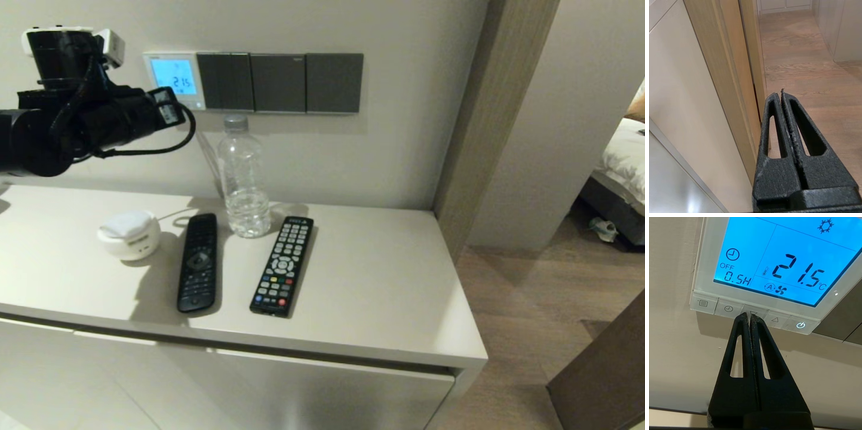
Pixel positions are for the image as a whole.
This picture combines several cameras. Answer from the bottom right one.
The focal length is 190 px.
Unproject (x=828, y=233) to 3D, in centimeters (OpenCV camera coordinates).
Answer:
(3.4, -4.2, 9.4)

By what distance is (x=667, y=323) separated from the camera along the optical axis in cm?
15.5

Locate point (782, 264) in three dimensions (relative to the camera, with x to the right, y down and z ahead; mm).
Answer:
(13, -31, 103)

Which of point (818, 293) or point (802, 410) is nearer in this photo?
point (802, 410)

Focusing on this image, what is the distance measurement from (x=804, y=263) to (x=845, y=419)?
13.14 inches

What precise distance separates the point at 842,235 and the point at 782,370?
2.72 inches

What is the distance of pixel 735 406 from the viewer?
0.070 metres

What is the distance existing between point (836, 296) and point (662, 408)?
0.299 m

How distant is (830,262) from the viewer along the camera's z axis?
0.105 m

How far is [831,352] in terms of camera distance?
0.638 ft

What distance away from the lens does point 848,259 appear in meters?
0.104

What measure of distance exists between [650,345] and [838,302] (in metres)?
0.164

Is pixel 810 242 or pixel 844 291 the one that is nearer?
pixel 810 242

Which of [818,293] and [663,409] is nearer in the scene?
[818,293]

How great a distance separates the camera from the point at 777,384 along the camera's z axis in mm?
81

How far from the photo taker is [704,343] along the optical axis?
0.579 feet

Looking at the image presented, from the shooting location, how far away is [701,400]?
0.271 m
